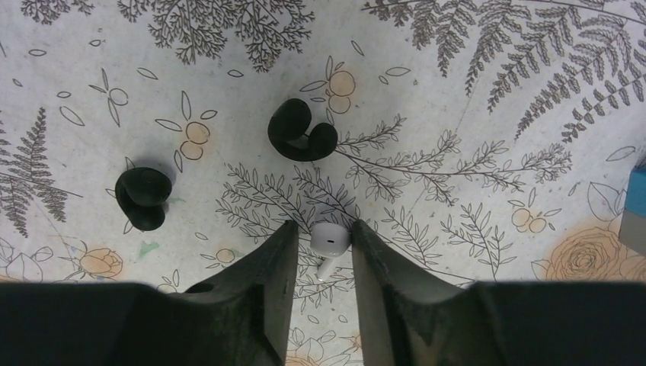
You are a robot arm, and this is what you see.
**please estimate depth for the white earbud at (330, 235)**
14.4 centimetres

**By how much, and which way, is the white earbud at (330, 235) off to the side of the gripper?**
Right: 0.3 centimetres

